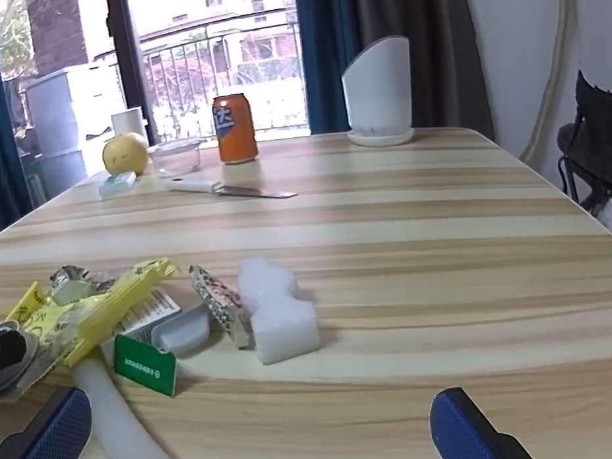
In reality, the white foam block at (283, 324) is 3 centimetres wide.
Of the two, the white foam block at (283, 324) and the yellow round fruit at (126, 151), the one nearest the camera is the white foam block.
